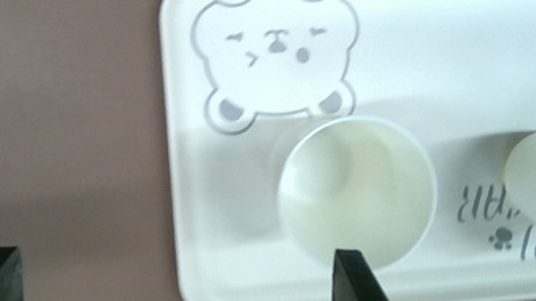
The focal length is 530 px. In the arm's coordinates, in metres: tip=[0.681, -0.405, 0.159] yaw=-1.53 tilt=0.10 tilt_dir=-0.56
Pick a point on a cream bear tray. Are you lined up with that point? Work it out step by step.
Cream bear tray: at (476, 48)
Going straight down, the gripper lands at: (179, 179)
Error right in the image ≈ 0.188 m
Error up in the image ≈ 0.076 m
Image right, in the arm's axes = (cos(yaw), sin(yaw)) = (cos(-1.53), sin(-1.53)) = (0.041, -0.999)
Image up, in the arm's axes = (-sin(yaw), cos(yaw)) = (0.999, 0.041)
Move = error right × image right + error up × image up = 0.188 × (0.041, -0.999) + 0.076 × (0.999, 0.041) = (0.084, -0.185) m
New position = tip + move = (0.681, -0.405) + (0.084, -0.185) = (0.765, -0.590) m
Length of the move = √(0.084² + (-0.185)²) = 0.203 m
Lined up (within 0.02 m)? 0.203 ≥ 0.02, so no
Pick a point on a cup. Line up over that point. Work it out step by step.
Cup: at (359, 177)
Going straight down, the gripper lands at: (179, 179)
Error right in the image ≈ 0.112 m
Error up in the image ≈ -0.004 m
Image right, in the arm's axes = (cos(yaw), sin(yaw)) = (cos(-1.53), sin(-1.53)) = (0.041, -0.999)
Image up, in the arm's axes = (-sin(yaw), cos(yaw)) = (0.999, 0.041)
Move = error right × image right + error up × image up = 0.112 × (0.041, -0.999) + (-0.004) × (0.999, 0.041) = (0.001, -0.112) m
New position = tip + move = (0.681, -0.405) + (0.001, -0.112) = (0.682, -0.517) m
Length of the move = √(0.001² + (-0.112)²) = 0.112 m
Lined up before moving (within 0.02 m)? 0.112 ≥ 0.02, so no
